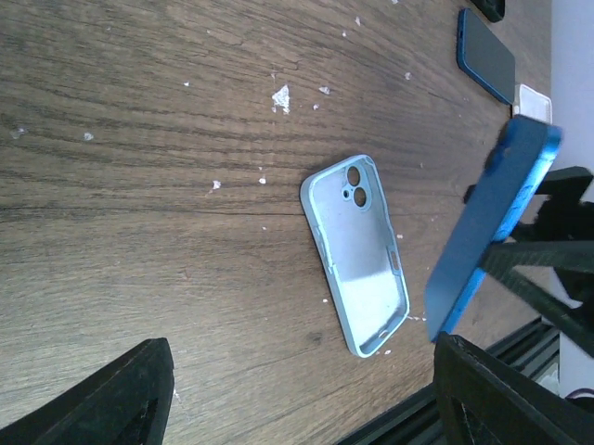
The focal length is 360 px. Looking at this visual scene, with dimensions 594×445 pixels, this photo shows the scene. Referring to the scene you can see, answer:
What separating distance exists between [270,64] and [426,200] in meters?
0.210

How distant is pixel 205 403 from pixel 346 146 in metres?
0.204

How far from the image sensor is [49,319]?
158mm

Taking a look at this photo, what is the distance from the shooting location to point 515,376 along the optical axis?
67 mm

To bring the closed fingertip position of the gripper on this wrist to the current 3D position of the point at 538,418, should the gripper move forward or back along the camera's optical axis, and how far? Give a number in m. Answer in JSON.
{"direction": "back", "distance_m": 0.040}

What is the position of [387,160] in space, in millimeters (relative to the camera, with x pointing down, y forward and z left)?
(-57, 321, -76)

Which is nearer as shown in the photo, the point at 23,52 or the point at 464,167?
the point at 23,52

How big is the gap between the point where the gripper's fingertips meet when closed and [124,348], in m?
0.124

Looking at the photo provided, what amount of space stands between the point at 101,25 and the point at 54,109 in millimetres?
48

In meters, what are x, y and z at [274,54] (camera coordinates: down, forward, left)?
(-0.113, 0.238, 0.017)

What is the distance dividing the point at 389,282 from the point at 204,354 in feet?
0.575

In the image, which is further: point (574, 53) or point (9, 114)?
point (574, 53)

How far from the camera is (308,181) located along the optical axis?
251 mm

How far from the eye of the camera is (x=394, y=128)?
32.8 cm

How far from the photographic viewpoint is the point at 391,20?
323mm

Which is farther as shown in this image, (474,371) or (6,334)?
(6,334)

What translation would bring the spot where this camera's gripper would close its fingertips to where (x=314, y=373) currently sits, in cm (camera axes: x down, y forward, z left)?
(7.3, 17.0, -0.9)

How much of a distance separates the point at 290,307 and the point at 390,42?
248 mm

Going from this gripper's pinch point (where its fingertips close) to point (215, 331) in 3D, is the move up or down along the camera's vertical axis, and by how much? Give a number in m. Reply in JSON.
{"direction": "down", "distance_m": 0.027}

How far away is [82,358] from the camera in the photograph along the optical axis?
167 millimetres

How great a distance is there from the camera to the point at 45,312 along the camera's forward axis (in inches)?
6.18

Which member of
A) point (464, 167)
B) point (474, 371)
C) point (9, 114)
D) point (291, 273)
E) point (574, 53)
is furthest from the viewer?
point (574, 53)

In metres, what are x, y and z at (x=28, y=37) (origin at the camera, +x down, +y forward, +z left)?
(-0.080, 0.152, 0.115)

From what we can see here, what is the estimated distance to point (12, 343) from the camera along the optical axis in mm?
150

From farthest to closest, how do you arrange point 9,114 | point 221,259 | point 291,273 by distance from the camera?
point 291,273
point 221,259
point 9,114

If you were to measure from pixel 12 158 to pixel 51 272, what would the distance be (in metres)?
0.050

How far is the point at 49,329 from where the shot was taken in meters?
0.158
